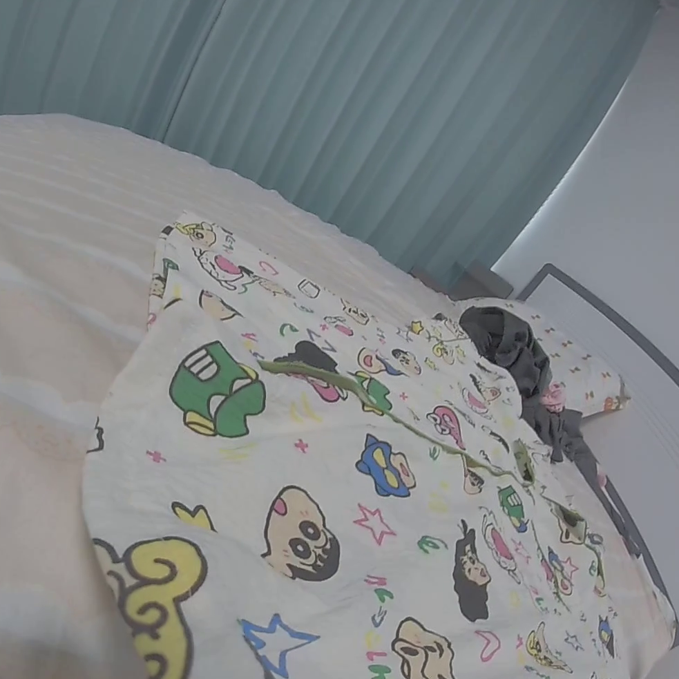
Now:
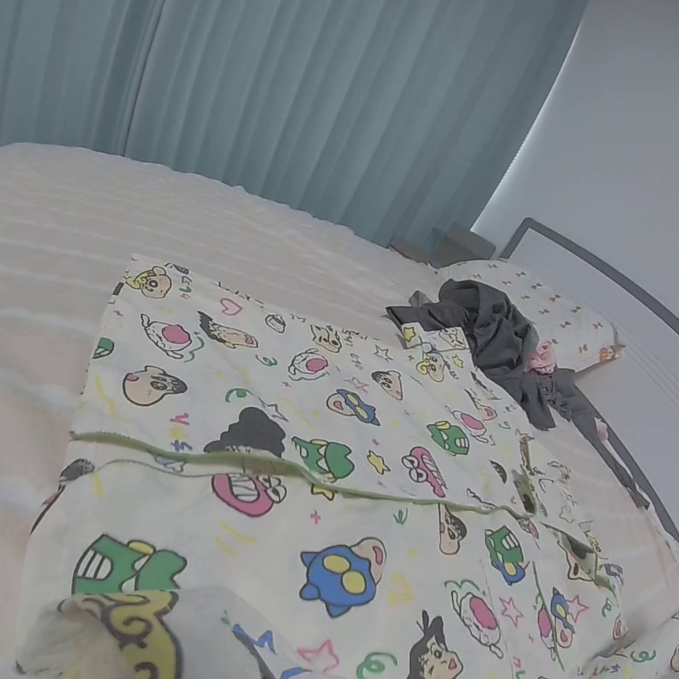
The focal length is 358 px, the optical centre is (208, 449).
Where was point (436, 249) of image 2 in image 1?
[454, 283]
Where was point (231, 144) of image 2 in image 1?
[271, 148]
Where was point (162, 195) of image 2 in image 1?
[202, 180]
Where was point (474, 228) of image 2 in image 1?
[495, 268]
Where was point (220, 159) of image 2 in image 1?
[258, 162]
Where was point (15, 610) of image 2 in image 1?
[21, 528]
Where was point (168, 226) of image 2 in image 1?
[209, 206]
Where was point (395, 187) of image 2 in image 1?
[424, 216]
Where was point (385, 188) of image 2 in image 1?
[414, 215]
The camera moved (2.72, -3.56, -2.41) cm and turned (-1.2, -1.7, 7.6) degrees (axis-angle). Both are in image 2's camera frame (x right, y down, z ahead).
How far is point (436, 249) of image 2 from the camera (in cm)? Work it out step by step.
Match in image 1: (454, 283)
Lens distortion: too large to triangulate
Depth by eye ≈ 152.5 cm
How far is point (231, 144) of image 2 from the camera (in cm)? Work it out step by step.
Match in image 1: (271, 148)
Lens distortion: too large to triangulate
Depth by eye ≈ 112.4 cm
